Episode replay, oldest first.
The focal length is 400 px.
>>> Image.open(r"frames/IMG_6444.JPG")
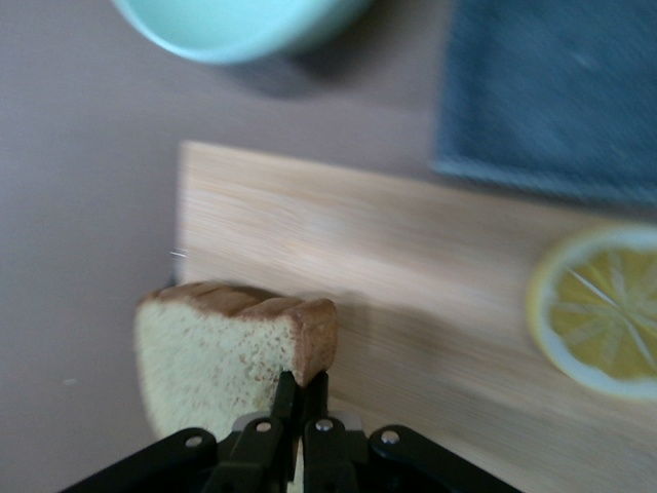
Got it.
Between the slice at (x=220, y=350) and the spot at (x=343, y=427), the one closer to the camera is the spot at (x=343, y=427).
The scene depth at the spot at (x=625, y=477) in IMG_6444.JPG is 14.3 cm.
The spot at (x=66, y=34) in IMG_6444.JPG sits 25.5 cm from the camera.
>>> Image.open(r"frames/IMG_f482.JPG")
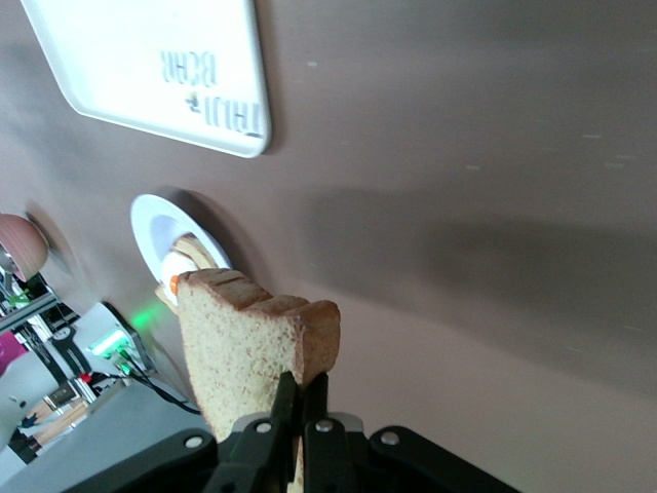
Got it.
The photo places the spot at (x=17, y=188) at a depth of 101.3 cm.
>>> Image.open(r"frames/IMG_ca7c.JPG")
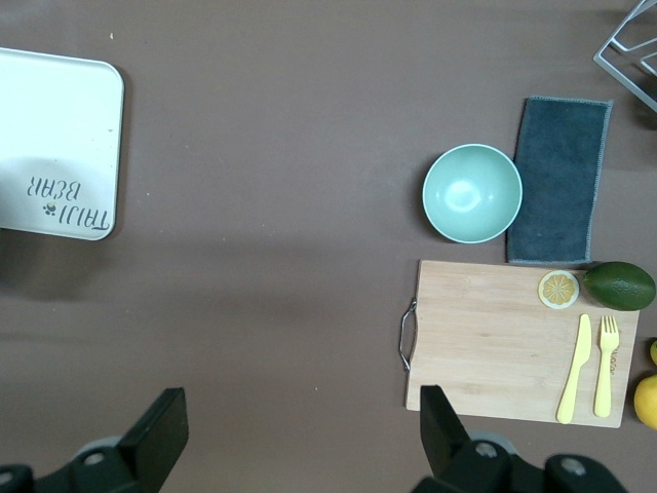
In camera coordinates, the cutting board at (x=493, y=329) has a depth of 59.5 cm.
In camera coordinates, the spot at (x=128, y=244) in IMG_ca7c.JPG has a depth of 61.8 cm.
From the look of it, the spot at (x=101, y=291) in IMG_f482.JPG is 102.6 cm from the camera.
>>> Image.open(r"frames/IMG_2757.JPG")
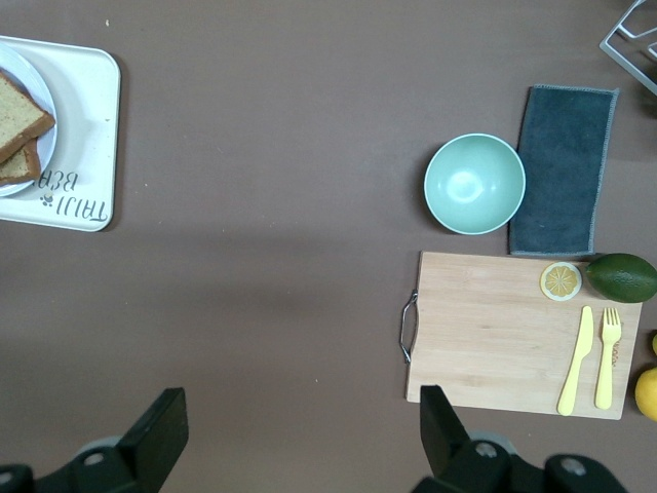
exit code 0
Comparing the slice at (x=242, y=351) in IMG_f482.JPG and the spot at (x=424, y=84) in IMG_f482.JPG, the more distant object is the spot at (x=424, y=84) in IMG_f482.JPG.
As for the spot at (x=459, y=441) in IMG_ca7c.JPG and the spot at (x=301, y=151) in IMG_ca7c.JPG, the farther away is the spot at (x=301, y=151) in IMG_ca7c.JPG.
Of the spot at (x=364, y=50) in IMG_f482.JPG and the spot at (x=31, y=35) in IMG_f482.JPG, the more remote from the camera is the spot at (x=31, y=35) in IMG_f482.JPG.
